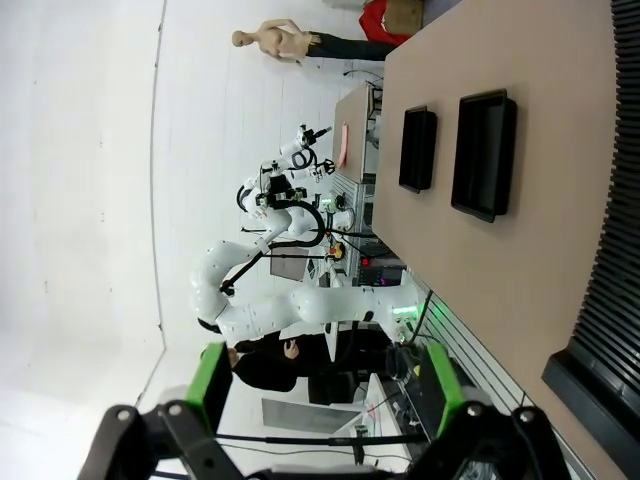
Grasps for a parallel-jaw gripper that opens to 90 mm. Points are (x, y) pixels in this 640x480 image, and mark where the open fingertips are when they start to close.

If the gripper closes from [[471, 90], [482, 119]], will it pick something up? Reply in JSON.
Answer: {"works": true}

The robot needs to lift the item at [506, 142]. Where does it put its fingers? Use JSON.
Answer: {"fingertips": [[491, 113], [493, 86]]}

